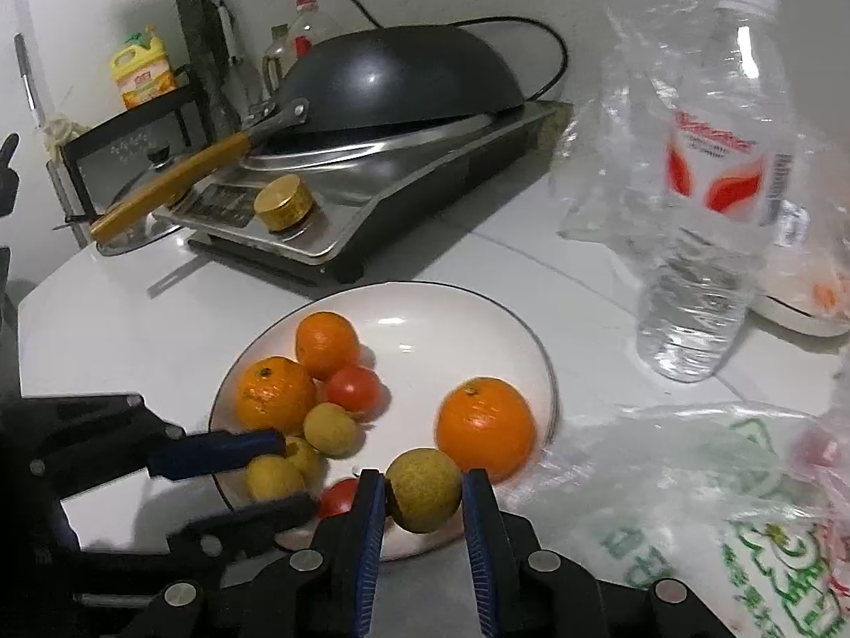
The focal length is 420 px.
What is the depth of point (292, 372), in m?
0.204
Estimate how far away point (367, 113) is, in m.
0.334
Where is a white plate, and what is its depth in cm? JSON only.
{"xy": [426, 335], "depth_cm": 25.4}
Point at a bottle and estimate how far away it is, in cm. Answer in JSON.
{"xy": [733, 134], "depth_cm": 12.0}
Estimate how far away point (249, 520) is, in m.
0.133
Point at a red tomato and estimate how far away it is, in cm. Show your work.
Location: (353, 387)
Edge pixels: (333, 375), (379, 404)
Size in the image = √((379 − 333)² + (404 − 375)²) = 54 px
True size ≈ 2.8 cm
Depth = focal length × true size ÷ size in the image = 420 × 2.8 ÷ 54 = 21.8 cm
